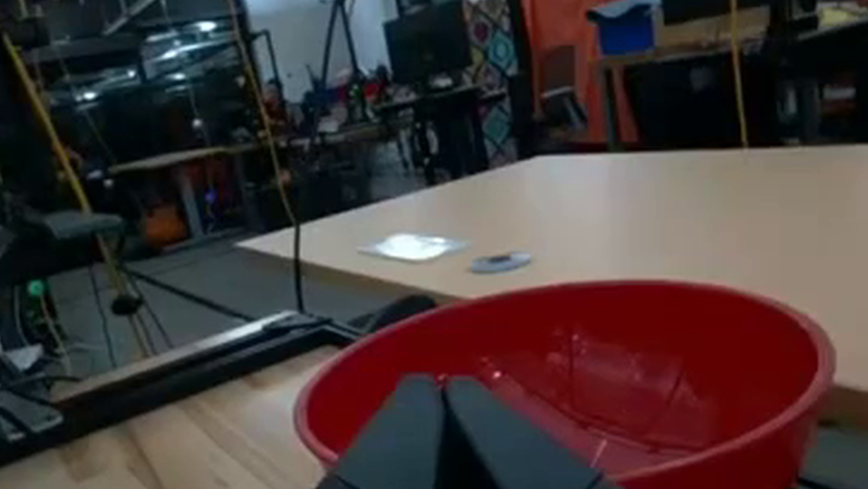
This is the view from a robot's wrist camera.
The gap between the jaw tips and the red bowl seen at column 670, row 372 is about 32 cm.
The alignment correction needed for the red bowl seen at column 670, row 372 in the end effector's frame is 15 cm right and 13 cm down.
